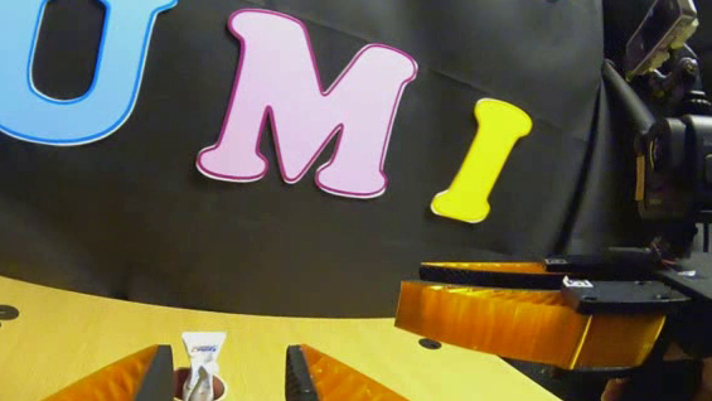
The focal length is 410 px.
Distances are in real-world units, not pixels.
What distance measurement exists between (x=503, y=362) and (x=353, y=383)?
89.0 centimetres

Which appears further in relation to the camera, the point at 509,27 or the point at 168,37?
the point at 509,27

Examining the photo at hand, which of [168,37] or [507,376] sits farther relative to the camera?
[507,376]

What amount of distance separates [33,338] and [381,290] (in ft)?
2.331

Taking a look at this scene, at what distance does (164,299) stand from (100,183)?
0.298 m

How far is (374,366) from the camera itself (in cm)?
72.4

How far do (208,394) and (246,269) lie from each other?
1.225 feet

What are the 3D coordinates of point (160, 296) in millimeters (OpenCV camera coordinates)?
(-363, 220, 690)

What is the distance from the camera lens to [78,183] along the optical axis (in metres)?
0.524

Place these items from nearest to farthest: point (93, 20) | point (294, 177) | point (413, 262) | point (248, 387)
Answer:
point (93, 20), point (248, 387), point (294, 177), point (413, 262)

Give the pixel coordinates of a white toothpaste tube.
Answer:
(203,354)

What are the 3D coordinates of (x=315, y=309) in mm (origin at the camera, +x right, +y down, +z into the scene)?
(-77, 268, 844)

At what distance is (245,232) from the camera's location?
2.272ft

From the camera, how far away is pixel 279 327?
30.57 inches

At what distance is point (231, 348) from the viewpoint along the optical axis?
65.0 cm

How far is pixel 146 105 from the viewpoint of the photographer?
1.726 ft

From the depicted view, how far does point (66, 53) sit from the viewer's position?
430 millimetres

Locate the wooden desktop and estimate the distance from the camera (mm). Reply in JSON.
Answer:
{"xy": [25, 365], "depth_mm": 382}

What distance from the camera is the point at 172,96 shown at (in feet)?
1.770
